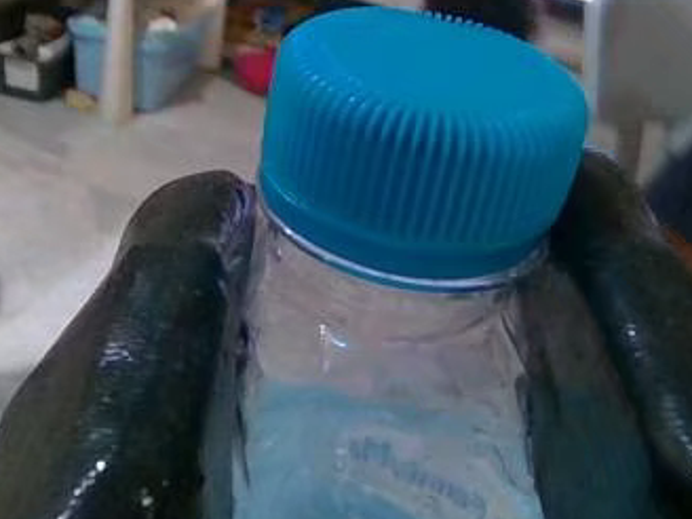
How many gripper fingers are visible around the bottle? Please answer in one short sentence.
There are two gripper fingers visible.

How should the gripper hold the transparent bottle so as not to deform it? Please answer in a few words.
Gently, with even pressure on both sides.

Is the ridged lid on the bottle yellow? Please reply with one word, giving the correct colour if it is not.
Blue.

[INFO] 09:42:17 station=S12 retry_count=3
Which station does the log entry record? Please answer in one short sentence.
The log entry records station S12.

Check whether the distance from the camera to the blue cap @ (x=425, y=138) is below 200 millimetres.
yep

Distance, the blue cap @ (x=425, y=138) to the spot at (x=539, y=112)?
about 11 millimetres

